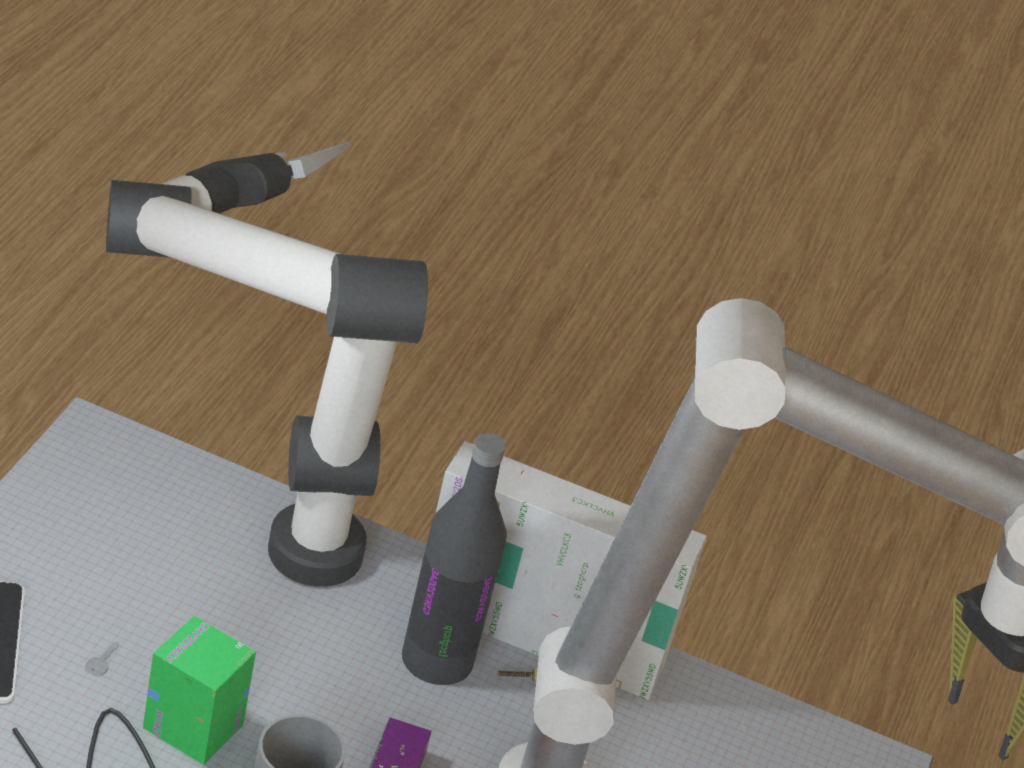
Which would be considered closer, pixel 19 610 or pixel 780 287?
pixel 19 610

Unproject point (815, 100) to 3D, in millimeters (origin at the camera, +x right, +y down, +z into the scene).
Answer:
(592, -553, 4805)

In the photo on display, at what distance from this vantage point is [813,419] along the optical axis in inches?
81.20

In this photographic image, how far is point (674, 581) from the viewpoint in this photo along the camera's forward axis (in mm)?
2459

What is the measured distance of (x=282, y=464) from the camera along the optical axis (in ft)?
12.221

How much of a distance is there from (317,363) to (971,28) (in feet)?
6.215

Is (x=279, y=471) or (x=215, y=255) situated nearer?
(x=215, y=255)

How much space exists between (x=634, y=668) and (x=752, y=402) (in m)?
0.579

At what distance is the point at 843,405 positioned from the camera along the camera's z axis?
2061 millimetres

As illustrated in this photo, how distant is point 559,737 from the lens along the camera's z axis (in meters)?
2.316

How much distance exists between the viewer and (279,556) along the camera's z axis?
259.1cm

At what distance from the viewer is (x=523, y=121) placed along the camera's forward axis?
4557 mm

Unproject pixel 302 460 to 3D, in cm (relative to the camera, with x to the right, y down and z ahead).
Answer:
(-21.2, 7.8, 250.0)

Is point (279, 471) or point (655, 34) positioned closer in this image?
point (279, 471)

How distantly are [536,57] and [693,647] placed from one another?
60.61 inches

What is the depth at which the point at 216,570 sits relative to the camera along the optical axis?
8.499 feet

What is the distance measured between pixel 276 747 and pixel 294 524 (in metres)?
0.304
